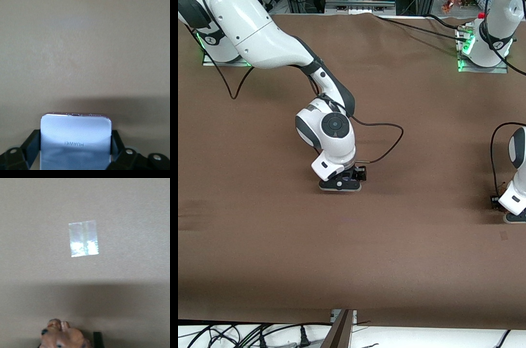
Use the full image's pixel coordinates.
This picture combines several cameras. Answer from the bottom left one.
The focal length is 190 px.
What's the depth of the surface at x=33, y=241 in this frame?
around 16.8 centimetres
Distance of the surface at x=119, y=308 from the lens?
around 15.7 centimetres
What's the distance to the surface at x=7, y=259 from the camera position?
around 17.0 centimetres
Less than 10 centimetres between the lens and the surface at x=120, y=274?
no
